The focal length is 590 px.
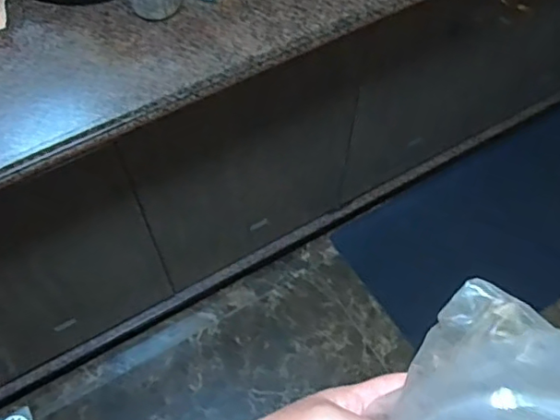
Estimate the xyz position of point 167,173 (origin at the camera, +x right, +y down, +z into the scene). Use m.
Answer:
(-0.209, -0.068, 1.094)

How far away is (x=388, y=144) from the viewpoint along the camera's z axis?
1.537 m

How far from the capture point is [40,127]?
0.859 meters

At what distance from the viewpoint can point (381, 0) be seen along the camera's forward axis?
3.319 ft

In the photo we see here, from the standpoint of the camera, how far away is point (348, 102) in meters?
1.281

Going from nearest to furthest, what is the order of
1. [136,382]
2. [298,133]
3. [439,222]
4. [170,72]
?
[170,72]
[298,133]
[136,382]
[439,222]

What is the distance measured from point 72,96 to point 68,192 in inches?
7.23

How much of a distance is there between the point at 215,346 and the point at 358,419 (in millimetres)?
1183

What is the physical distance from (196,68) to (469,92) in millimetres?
976

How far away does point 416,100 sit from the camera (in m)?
1.481

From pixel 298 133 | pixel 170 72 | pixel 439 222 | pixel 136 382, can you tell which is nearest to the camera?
pixel 170 72

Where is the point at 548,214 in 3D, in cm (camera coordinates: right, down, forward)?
(77.8, 1.5, 171.6)

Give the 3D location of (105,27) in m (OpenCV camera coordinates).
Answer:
(-0.286, -0.299, 0.973)

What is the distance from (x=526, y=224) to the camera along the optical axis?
170.0 centimetres

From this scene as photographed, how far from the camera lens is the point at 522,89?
180.9cm

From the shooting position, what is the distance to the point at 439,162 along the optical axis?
174.4 centimetres

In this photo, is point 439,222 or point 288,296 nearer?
point 288,296

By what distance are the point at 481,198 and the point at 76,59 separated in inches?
48.55

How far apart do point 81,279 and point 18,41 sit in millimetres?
511

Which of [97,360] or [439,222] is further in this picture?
[439,222]

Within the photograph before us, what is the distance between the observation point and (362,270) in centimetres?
169.3

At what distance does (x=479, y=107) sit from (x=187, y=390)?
1133 mm

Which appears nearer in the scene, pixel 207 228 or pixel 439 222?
pixel 207 228
